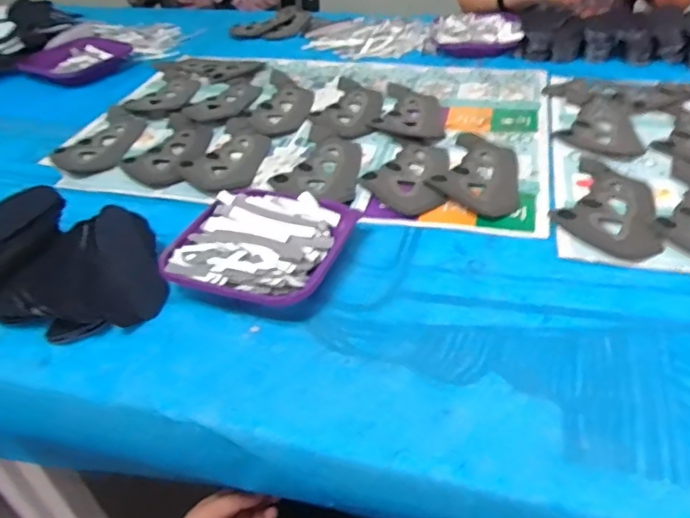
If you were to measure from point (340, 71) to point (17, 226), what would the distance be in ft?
2.216

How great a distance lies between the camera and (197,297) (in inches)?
24.45

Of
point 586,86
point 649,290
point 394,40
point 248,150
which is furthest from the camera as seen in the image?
point 394,40

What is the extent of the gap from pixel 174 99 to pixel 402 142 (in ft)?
1.477

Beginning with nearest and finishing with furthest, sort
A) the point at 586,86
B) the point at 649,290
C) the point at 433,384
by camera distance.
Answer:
the point at 433,384
the point at 649,290
the point at 586,86

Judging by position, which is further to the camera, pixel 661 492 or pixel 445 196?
pixel 445 196

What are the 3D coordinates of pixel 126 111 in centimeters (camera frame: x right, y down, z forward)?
(-37.3, -25.2, 99.6)

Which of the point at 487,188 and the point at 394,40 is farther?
the point at 394,40

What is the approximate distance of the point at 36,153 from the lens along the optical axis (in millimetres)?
897

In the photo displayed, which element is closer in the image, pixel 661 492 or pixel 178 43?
pixel 661 492

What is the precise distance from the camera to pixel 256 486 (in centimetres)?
51.7

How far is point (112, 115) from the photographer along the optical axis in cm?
98.6

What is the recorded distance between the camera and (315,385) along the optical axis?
21.12 inches

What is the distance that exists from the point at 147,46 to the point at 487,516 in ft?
3.845

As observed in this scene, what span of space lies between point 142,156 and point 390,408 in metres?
0.575

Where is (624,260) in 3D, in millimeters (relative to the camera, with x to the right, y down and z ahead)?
(312, 1, 641)

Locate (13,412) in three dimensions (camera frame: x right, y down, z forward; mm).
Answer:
(-333, 155, 589)

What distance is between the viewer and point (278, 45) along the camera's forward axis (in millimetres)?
1283

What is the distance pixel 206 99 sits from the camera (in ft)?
3.393

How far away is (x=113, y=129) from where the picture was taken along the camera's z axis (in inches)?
37.71

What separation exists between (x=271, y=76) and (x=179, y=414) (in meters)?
0.734

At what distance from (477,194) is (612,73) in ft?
1.705

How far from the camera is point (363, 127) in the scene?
914 mm
